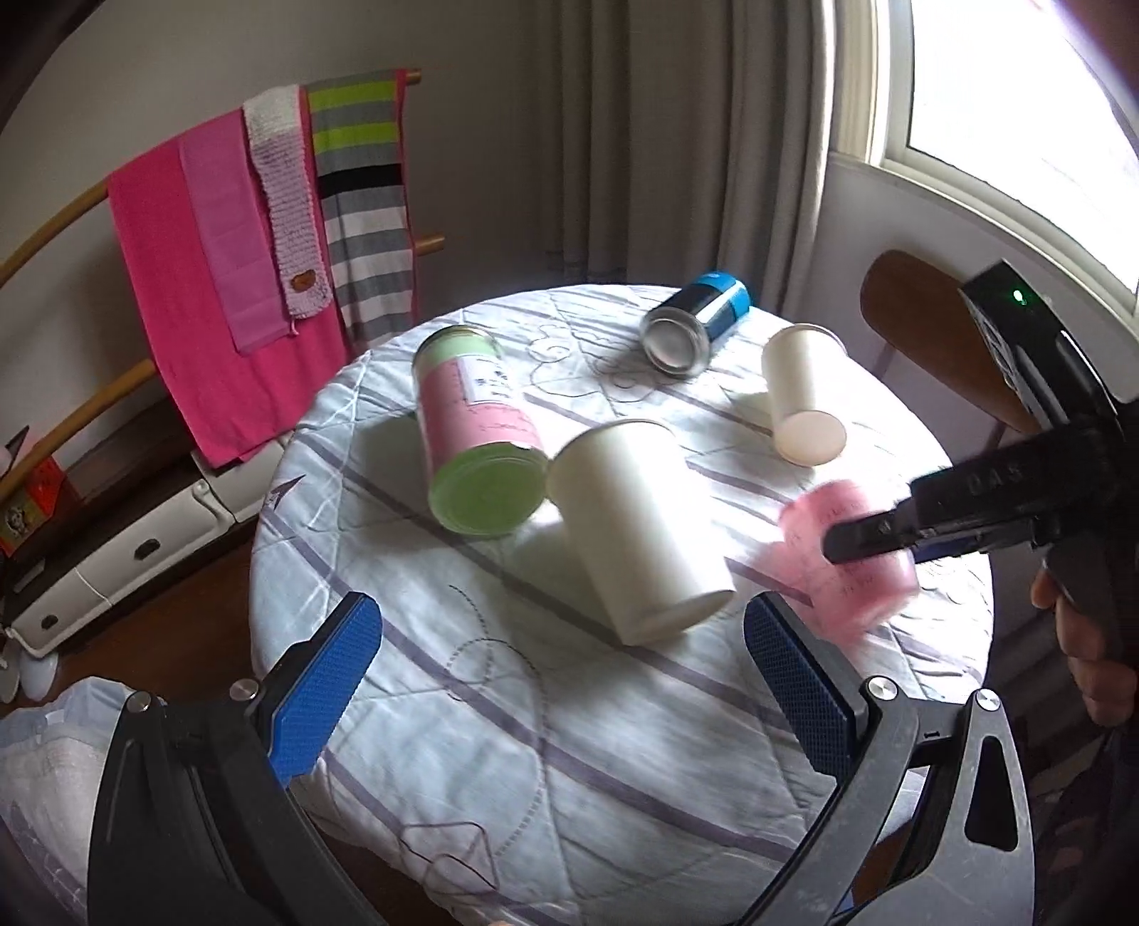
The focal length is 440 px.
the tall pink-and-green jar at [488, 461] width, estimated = 2.3 in
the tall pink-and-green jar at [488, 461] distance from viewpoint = 8.0 in
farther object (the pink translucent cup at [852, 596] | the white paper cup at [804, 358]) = The white paper cup
